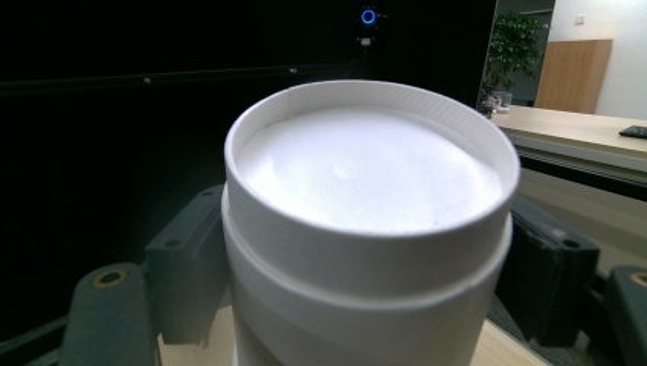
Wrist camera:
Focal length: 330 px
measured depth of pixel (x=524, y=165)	1.05 m
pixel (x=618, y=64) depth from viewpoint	3.12 m
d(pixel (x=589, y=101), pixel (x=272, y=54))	3.47 m
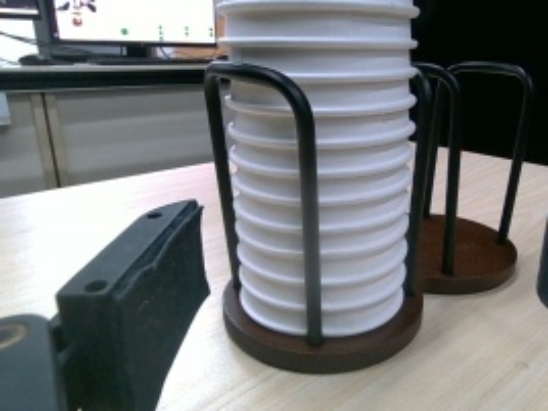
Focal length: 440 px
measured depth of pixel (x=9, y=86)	1.20 m
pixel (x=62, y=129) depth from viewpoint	1.38 m
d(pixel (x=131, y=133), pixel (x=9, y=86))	0.37 m
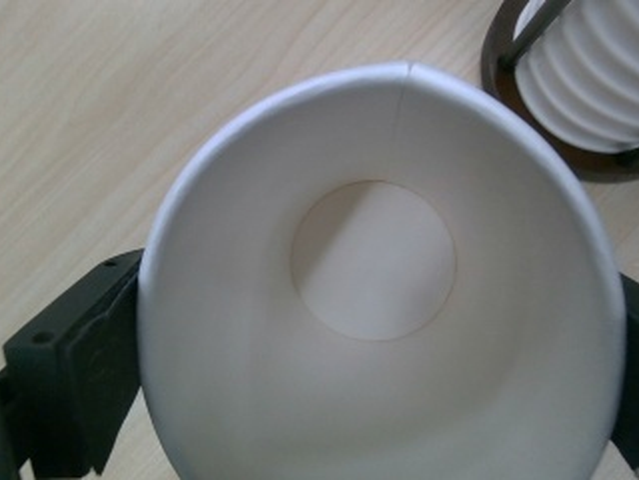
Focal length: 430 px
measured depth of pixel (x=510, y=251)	0.09 m
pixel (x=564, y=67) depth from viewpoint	0.16 m
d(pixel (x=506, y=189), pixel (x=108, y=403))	0.08 m
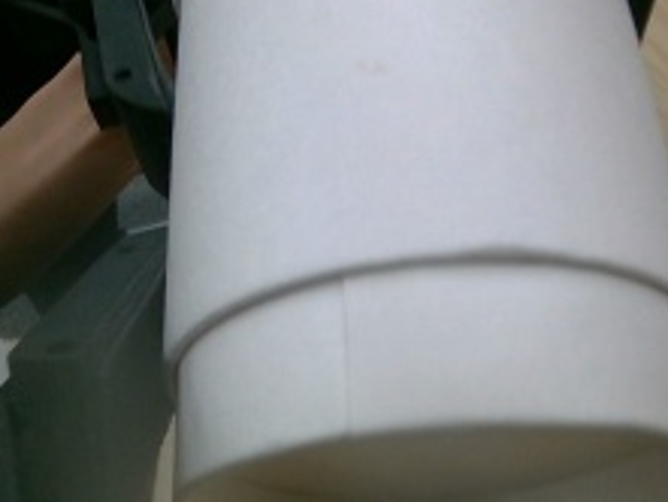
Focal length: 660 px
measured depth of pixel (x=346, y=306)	0.06 m
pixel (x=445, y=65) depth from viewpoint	0.07 m
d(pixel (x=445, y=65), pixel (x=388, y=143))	0.01 m
